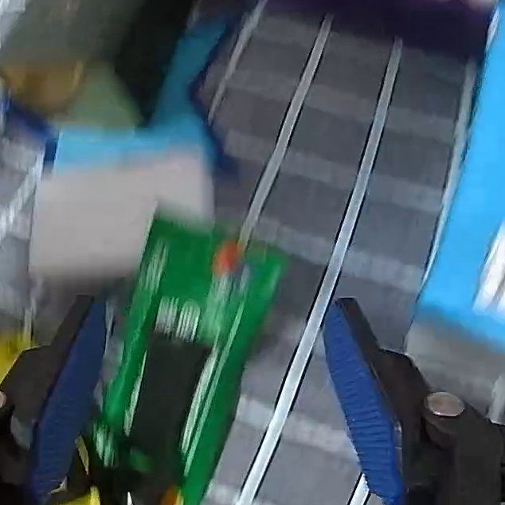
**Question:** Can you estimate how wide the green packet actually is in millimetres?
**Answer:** About 49 mm.

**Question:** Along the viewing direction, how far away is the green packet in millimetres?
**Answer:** Maybe 186 mm.

